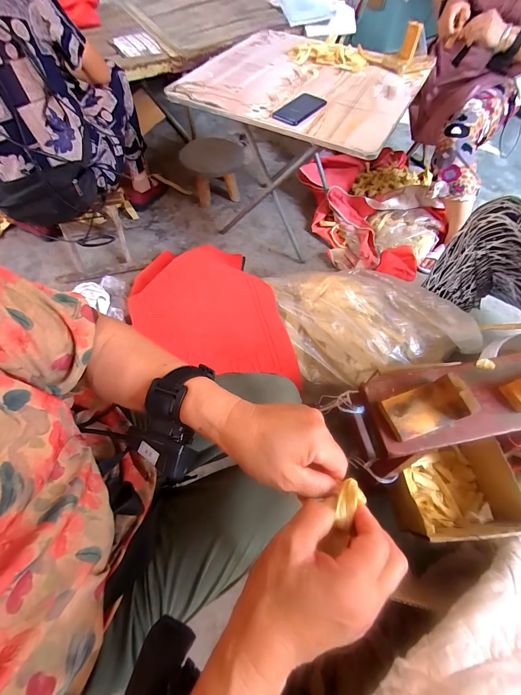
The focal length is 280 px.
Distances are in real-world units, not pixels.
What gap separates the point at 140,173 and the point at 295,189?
70.8 centimetres

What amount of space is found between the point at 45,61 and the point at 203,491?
943 millimetres

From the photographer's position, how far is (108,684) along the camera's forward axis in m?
0.268

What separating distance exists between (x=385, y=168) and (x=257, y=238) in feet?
2.215

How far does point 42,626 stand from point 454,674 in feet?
1.484

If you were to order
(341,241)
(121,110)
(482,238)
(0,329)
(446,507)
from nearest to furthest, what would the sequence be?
(0,329), (446,507), (482,238), (121,110), (341,241)

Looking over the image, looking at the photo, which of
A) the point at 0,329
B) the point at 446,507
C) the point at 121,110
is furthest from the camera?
the point at 121,110

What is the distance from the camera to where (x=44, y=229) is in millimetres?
1039

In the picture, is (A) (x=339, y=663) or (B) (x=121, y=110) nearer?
(A) (x=339, y=663)

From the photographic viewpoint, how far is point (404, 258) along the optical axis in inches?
41.21

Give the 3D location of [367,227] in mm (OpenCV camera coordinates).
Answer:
(435, -488, 1151)

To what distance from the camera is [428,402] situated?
428mm

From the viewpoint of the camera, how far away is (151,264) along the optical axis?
105.9 centimetres

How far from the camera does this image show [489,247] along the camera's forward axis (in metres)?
0.705

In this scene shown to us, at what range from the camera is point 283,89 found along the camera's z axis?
789 mm

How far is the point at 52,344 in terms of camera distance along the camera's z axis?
25.1 cm

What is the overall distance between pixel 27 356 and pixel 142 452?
0.412 feet

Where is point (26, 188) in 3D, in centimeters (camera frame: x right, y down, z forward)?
(-60.4, -41.1, 73.0)

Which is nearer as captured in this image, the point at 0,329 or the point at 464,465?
the point at 0,329

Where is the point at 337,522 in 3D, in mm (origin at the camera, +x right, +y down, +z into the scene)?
(59, 135, 219)

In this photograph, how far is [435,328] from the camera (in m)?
0.773

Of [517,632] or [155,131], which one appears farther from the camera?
[155,131]

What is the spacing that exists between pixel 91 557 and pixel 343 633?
0.636ft
